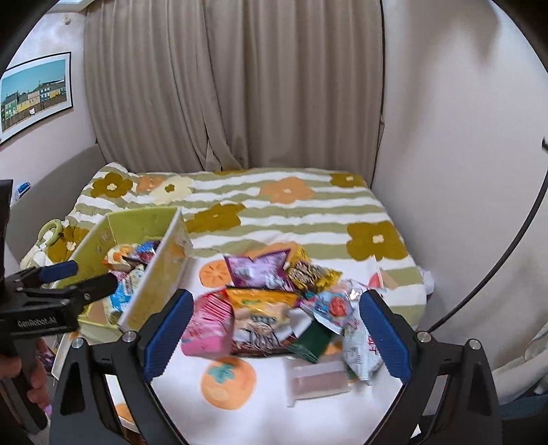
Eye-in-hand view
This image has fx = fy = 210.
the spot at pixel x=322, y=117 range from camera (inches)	43.7
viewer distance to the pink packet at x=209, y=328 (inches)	10.5
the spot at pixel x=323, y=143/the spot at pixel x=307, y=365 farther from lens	spot at pixel x=323, y=143
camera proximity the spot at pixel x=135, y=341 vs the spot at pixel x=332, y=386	spot at pixel x=135, y=341
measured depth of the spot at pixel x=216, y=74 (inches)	36.2
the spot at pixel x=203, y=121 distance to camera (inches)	42.8
